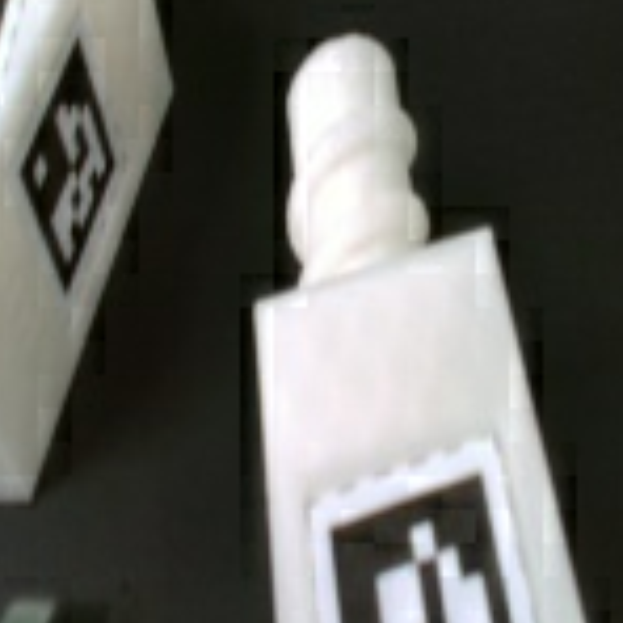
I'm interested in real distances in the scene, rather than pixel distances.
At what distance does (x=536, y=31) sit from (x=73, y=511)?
0.118m

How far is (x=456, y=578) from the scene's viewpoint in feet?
0.259

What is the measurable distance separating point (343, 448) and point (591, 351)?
0.064 metres

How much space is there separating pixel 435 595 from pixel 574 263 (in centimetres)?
7.2

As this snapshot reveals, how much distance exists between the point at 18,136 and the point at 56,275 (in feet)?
0.059

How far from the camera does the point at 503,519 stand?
8.1 cm

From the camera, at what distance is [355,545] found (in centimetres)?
8.2

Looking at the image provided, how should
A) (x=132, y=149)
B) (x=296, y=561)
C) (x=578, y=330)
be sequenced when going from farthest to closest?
(x=132, y=149) > (x=578, y=330) > (x=296, y=561)

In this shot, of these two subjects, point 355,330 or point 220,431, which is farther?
point 220,431

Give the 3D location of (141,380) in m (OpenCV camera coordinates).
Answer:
(-0.033, 0.008, 0.135)

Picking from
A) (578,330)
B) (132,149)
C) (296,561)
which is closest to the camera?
(296,561)

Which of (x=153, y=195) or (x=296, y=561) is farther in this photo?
(x=153, y=195)

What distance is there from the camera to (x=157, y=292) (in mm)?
142

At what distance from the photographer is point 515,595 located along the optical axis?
0.254ft

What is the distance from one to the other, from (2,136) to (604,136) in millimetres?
120

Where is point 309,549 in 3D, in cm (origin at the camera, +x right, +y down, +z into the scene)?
(0.0, 1.7, 8.3)

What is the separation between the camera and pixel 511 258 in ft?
0.444

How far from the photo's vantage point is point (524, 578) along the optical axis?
78 millimetres

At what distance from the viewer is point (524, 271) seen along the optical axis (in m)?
0.134

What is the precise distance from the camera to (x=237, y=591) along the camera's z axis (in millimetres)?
118

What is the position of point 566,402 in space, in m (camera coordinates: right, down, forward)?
(0.049, 0.010, 0.123)

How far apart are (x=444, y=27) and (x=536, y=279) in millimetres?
48

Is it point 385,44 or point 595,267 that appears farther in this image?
point 385,44
